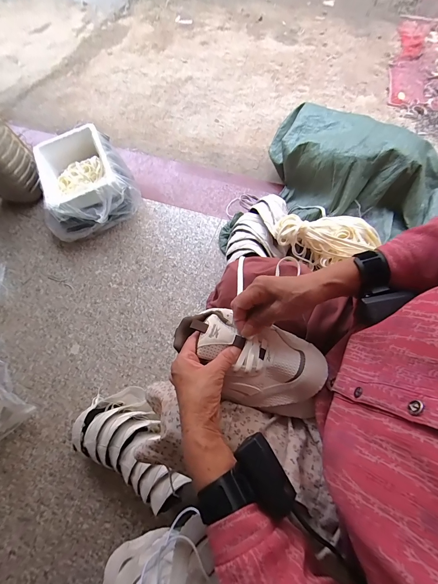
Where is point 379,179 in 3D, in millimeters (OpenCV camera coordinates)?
(460, -323, 768)

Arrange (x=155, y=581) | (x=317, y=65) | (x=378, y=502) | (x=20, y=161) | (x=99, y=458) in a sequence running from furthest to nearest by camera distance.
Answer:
(x=317, y=65), (x=20, y=161), (x=99, y=458), (x=155, y=581), (x=378, y=502)

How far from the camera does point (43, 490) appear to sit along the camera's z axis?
741 millimetres

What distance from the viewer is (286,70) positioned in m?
1.559

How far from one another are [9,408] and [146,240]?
672 millimetres

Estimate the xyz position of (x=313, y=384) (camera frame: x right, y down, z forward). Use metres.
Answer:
(0.124, 0.122, 0.353)

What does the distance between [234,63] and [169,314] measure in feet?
5.366

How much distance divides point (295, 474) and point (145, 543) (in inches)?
16.92

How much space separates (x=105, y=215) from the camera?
934 millimetres

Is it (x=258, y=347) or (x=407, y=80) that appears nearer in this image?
(x=258, y=347)

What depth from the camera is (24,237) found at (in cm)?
108.8

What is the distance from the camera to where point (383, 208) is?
79.7 cm

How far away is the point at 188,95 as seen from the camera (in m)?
1.460

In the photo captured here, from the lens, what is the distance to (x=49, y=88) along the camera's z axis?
62.18 inches

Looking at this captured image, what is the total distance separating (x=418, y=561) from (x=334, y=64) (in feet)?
7.031

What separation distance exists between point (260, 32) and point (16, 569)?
2736mm

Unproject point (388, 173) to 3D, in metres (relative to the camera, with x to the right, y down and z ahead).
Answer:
(0.475, -0.334, 0.752)

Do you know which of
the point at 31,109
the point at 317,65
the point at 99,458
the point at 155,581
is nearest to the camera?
the point at 155,581

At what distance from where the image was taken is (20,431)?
0.800m

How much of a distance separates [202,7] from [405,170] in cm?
219.7

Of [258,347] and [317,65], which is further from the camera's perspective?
[317,65]

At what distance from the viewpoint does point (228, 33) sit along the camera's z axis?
5.740ft

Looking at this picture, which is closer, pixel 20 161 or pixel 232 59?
pixel 20 161
